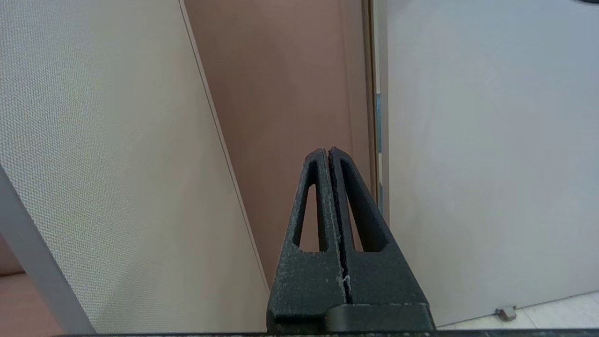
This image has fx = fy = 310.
Is it the case that the spot at pixel 3,115 is closer to the camera than the spot at pixel 462,19?
A: No
B: Yes
B: Yes
Let me know the depth of the spot at pixel 533,71.
A: 0.232 m
B: 0.504 m
B: 0.504 m
Of the spot at pixel 485,293 and the spot at pixel 381,158, which is a longer way from the camera?
A: the spot at pixel 381,158
B: the spot at pixel 485,293
B: the spot at pixel 485,293
The spot at pixel 142,80 vs the spot at pixel 284,19, which is nearer the lens?
A: the spot at pixel 284,19
B: the spot at pixel 142,80
B: the spot at pixel 142,80
Judging from the image, how far is the spot at pixel 533,71 from the spot at pixel 3,115?
A: 1.362 m
B: 0.662 m
B: 0.662 m
Between the spot at pixel 284,19 and the spot at pixel 485,293, how far is it?
A: 0.262 m
B: 0.800 m
C: 0.551 m
D: 0.380 m
B: 0.800 m
